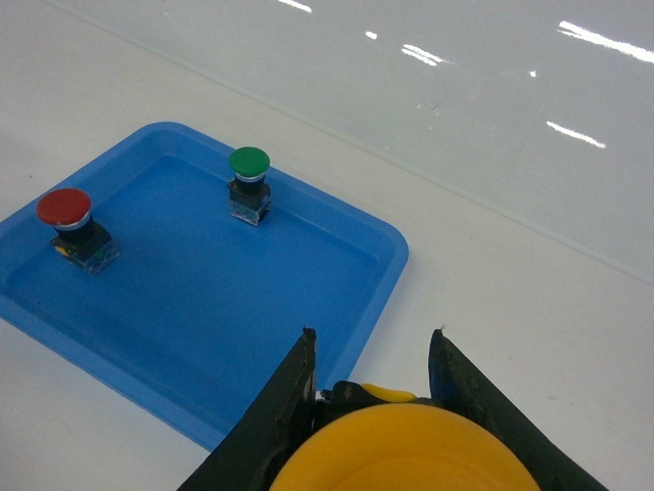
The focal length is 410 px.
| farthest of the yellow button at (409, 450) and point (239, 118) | point (239, 118) |
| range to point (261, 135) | 53 centimeters |
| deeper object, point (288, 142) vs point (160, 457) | point (288, 142) |
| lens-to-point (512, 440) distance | 7 centimeters |
